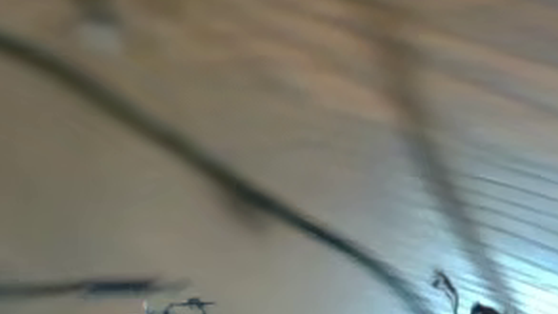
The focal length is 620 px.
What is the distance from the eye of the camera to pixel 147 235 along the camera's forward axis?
1.141 feet

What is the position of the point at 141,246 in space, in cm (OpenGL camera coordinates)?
(-7.7, -5.1, -35.2)

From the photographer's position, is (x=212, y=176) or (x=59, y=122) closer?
(x=212, y=176)

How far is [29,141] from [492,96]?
0.323 meters

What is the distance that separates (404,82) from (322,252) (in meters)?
0.082

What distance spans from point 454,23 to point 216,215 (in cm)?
15.2

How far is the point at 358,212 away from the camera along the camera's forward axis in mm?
251

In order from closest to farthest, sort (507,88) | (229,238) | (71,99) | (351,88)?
(507,88)
(351,88)
(229,238)
(71,99)

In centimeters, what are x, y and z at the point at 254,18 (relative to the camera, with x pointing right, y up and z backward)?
(-1.1, 6.2, -27.6)

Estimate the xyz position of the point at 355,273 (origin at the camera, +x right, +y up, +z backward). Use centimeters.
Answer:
(3.2, -4.8, -25.6)

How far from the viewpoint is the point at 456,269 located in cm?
22.5

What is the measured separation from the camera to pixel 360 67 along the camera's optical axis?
0.794 ft

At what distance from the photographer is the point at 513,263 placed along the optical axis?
21.1 centimetres

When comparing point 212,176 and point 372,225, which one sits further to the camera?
point 212,176

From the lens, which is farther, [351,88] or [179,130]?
[179,130]

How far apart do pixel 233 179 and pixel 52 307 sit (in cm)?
21.1

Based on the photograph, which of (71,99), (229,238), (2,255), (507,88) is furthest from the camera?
(2,255)

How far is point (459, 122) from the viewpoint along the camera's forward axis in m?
0.217

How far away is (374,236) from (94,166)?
19.8 centimetres

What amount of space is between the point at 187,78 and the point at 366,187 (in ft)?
0.374

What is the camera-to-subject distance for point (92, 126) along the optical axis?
371mm

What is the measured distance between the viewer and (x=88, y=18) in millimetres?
360

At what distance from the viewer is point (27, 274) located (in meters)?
0.448
